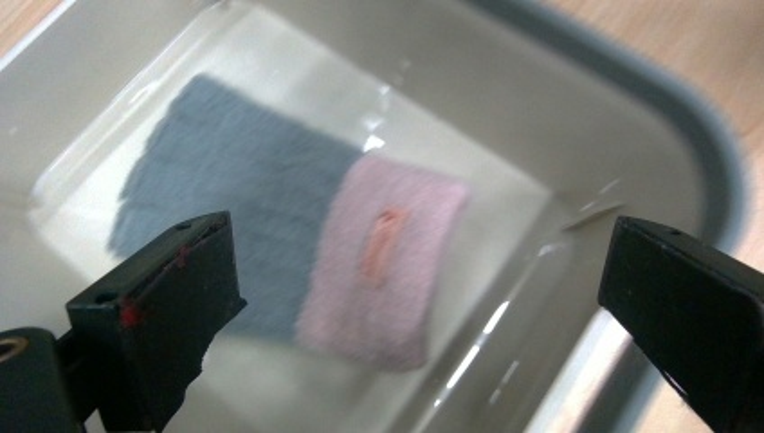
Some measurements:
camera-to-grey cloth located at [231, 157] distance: 7.2 inches
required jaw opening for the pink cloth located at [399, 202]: 2.2 inches
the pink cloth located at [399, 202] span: 3.7 inches
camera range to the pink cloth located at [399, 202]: 7.3 inches
